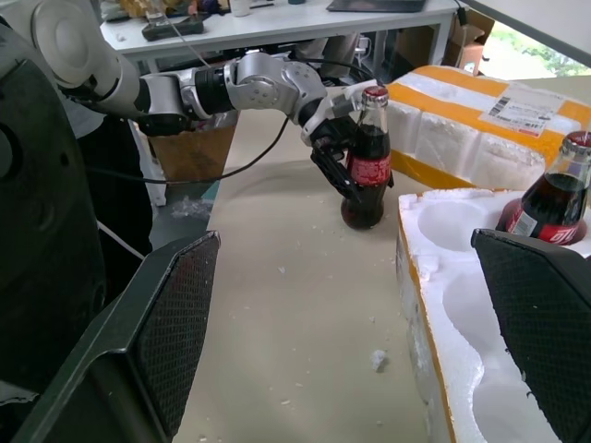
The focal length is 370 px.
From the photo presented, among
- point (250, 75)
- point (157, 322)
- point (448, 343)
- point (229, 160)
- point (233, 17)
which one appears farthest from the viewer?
point (233, 17)

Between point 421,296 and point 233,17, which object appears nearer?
point 421,296

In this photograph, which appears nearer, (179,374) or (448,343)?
(179,374)

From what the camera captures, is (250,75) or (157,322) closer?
(157,322)

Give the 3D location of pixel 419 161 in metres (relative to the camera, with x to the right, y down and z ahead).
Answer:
(0.174, -0.081, 0.492)

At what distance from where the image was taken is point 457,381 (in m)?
0.228

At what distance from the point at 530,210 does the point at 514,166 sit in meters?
0.131

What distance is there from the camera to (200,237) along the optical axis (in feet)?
0.293

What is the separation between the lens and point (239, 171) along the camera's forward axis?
0.579 meters

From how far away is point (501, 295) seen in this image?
0.290 feet

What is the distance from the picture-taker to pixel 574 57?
0.888 meters

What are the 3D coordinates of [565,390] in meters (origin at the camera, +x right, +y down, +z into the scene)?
(0.050, 0.031, 0.066)

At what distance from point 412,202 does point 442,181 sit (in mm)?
153

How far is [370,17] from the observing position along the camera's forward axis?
1.142 meters

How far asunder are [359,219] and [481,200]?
147 mm

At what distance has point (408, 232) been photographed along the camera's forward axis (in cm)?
33.1

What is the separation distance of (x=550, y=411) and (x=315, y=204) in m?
0.447

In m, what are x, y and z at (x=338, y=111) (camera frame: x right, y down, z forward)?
(0.054, -0.127, 0.417)

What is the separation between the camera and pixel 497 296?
9.1 centimetres

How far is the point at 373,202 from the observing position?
443 millimetres

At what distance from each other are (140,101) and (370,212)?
30.6cm

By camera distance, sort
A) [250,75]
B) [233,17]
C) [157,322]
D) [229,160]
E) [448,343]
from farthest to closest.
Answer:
[233,17] → [229,160] → [250,75] → [448,343] → [157,322]

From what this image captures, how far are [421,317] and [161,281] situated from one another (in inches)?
9.91
